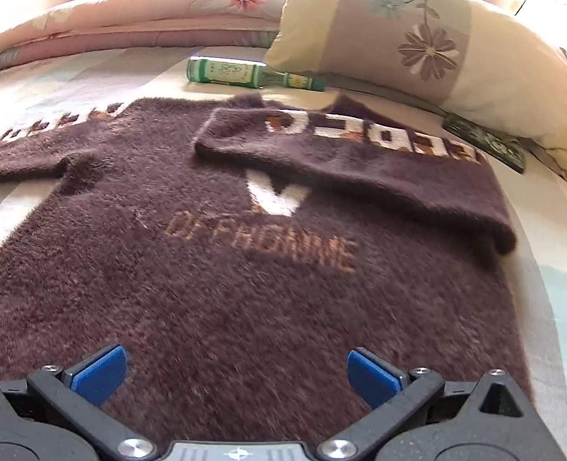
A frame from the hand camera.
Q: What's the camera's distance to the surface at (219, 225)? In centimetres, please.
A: 29.9 centimetres
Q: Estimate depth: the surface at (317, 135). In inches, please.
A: 16.7 inches
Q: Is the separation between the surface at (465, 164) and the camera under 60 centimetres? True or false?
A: true
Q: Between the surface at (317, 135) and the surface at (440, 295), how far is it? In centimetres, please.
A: 25.1 centimetres
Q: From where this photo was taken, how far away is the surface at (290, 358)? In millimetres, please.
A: 211 millimetres
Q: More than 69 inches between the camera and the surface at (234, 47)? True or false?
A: false
